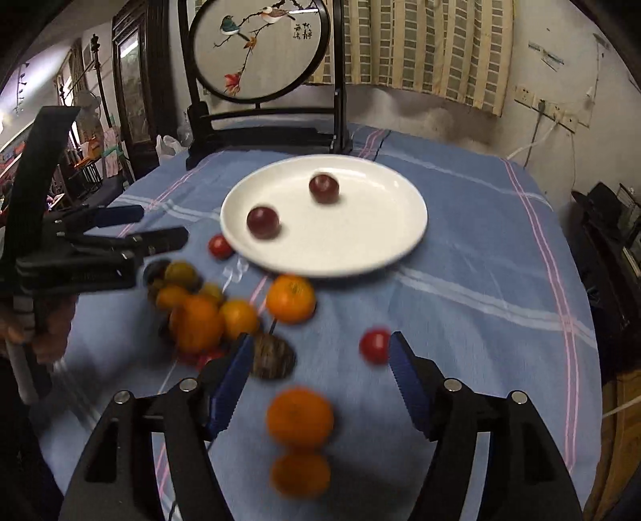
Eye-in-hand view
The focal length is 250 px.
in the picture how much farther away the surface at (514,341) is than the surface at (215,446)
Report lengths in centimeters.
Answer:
4.1 cm.
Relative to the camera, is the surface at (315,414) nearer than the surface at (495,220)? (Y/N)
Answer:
Y.
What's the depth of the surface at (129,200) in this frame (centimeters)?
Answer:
39.8 cm.
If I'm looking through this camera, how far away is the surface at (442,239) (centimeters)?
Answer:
28.9 cm.
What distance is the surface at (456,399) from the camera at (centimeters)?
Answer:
6.5 cm.
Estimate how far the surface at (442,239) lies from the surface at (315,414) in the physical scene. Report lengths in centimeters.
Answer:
25.7 cm.
